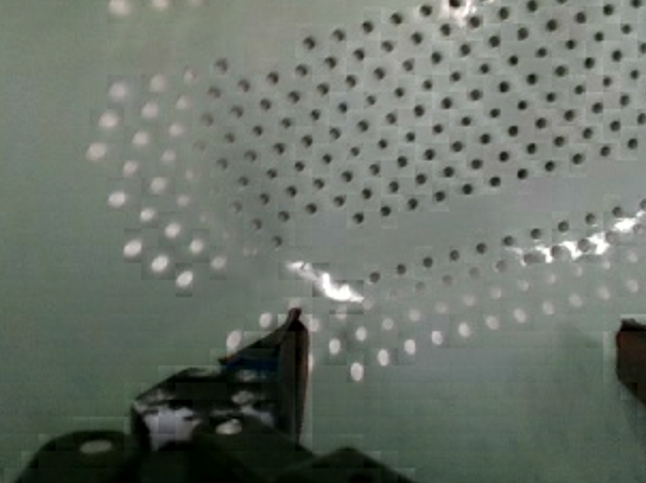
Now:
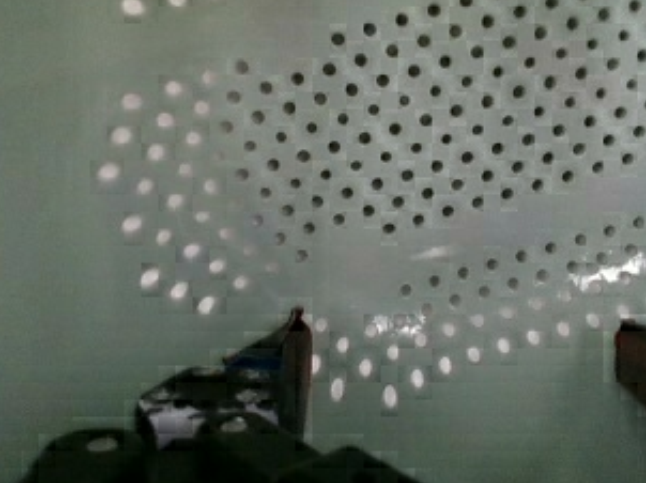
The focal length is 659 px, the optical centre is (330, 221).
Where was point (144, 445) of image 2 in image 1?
on the gripper
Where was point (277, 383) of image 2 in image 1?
on the gripper
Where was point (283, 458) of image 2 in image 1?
on the gripper
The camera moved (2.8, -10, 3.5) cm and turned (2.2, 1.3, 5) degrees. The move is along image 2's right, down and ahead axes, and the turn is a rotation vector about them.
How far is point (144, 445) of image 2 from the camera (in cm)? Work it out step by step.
In image 1: it moves with the camera, so can't triangulate
Estimated depth: about 9.9 cm
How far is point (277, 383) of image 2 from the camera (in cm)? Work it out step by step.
In image 1: it moves with the camera, so can't triangulate
Estimated depth: about 11.9 cm
